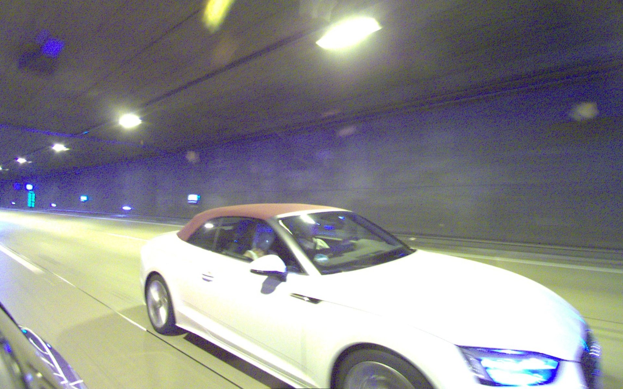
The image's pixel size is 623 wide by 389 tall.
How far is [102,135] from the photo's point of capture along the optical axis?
17521 millimetres

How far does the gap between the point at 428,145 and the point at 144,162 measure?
20821 millimetres

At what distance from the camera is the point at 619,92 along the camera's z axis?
24.4ft

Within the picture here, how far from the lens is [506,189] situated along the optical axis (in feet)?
29.1

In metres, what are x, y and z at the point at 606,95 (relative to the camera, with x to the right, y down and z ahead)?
(7.05, -2.23, 7.60)

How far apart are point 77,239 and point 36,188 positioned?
41107 millimetres

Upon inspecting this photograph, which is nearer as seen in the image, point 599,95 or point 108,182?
point 599,95

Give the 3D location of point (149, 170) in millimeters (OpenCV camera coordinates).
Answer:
(-11401, -1566, 23399)

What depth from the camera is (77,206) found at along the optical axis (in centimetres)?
3318

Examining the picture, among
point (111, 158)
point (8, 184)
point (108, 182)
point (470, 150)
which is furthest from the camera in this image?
point (8, 184)

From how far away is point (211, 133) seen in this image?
54.7 ft

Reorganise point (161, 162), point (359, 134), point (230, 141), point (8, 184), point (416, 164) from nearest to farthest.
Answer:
1. point (416, 164)
2. point (359, 134)
3. point (230, 141)
4. point (161, 162)
5. point (8, 184)

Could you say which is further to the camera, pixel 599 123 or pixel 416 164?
pixel 416 164

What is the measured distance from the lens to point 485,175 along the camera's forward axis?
9247 millimetres

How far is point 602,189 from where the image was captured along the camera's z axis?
7.55 meters

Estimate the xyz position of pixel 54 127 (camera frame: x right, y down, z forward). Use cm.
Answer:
(-1245, -314, 1595)

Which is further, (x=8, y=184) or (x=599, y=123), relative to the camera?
(x=8, y=184)

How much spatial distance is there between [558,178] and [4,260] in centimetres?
1385

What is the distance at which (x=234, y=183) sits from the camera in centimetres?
1682

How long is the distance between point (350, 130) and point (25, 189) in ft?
178

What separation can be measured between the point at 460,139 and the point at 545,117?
2.08 metres

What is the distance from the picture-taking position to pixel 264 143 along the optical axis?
15.4m

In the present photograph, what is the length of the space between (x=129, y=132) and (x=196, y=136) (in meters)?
3.39
